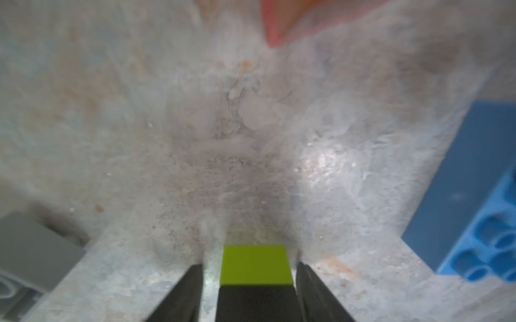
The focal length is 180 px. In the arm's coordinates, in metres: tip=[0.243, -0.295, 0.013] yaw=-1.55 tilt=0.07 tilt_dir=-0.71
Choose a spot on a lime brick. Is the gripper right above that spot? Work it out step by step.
Lime brick: pixel (255, 265)
Where the gripper would land: (250, 271)
Error right in the picture: about 0.002 m
Error up in the picture: about 0.017 m
Picture right, in the arm's axes = (cos(yaw), sin(yaw)) = (cos(-1.55), sin(-1.55)) = (0.021, -1.000)
Picture up, in the arm's axes = (-sin(yaw), cos(yaw)) = (1.000, 0.021)
Move = error right * picture right + error up * picture up = 0.002 * (0.021, -1.000) + 0.017 * (1.000, 0.021) = (0.017, -0.002) m
New position = tip + move = (0.243, -0.295) + (0.017, -0.002) = (0.260, -0.297) m
Distance to move = sqrt(0.017^2 + (-0.002)^2) = 0.017 m
Lined up (within 0.02 m)? 0.017 < 0.02, so yes
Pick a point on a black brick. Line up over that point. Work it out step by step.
Black brick: pixel (256, 303)
Where the gripper would land: (250, 271)
Error right in the picture: about 0.001 m
Error up in the picture: about 0.016 m (measured in the arm's xy plane; from this camera angle, the point appears below the landing spot)
Picture right, in the arm's axes = (cos(yaw), sin(yaw)) = (cos(-1.55), sin(-1.55)) = (0.021, -1.000)
Picture up, in the arm's axes = (-sin(yaw), cos(yaw)) = (1.000, 0.021)
Move = error right * picture right + error up * picture up = 0.001 * (0.021, -1.000) + 0.016 * (1.000, 0.021) = (0.016, -0.001) m
New position = tip + move = (0.243, -0.295) + (0.016, -0.001) = (0.259, -0.296) m
Distance to move = sqrt(0.016^2 + (-0.001)^2) = 0.016 m
Already lined up (within 0.02 m)? 0.016 < 0.02, so yes
